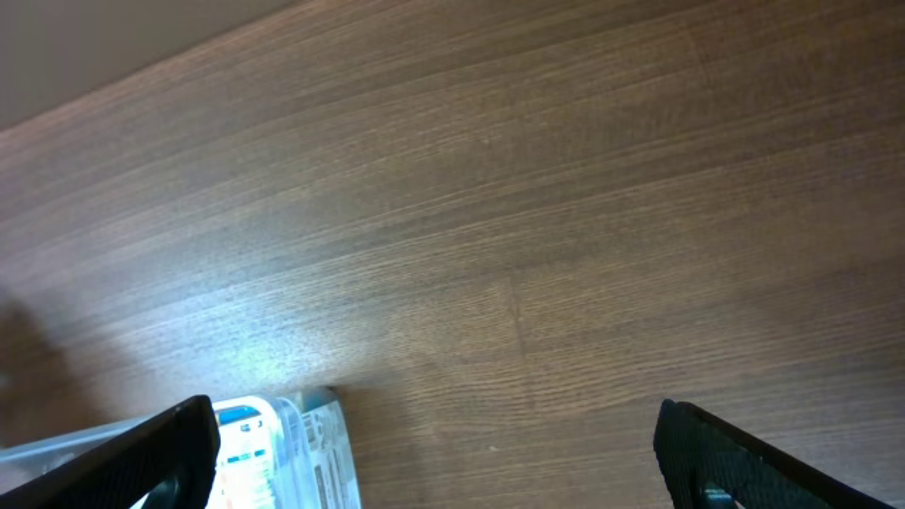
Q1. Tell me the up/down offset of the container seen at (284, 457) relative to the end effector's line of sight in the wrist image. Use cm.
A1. 15.2 centimetres down

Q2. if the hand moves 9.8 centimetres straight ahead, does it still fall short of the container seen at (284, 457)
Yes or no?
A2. yes

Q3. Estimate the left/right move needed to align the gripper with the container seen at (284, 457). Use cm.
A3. 9.8 centimetres left

